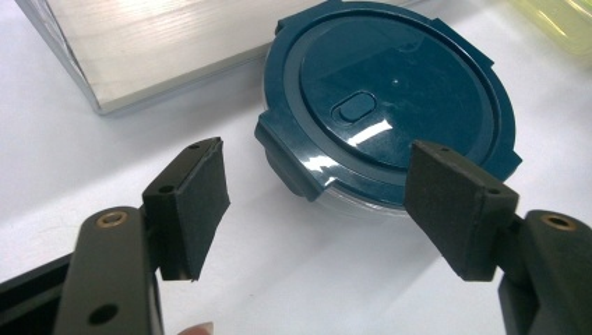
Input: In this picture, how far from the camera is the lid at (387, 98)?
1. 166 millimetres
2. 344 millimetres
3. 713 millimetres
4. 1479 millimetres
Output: 1
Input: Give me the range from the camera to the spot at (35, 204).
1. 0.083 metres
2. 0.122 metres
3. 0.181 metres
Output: 3
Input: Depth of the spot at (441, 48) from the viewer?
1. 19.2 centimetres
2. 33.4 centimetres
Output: 1
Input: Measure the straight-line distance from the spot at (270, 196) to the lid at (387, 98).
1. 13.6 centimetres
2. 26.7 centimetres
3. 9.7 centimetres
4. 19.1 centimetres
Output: 3
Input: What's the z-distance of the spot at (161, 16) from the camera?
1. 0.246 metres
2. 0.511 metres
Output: 1
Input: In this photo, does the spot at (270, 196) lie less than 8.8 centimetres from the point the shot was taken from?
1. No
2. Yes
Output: 1
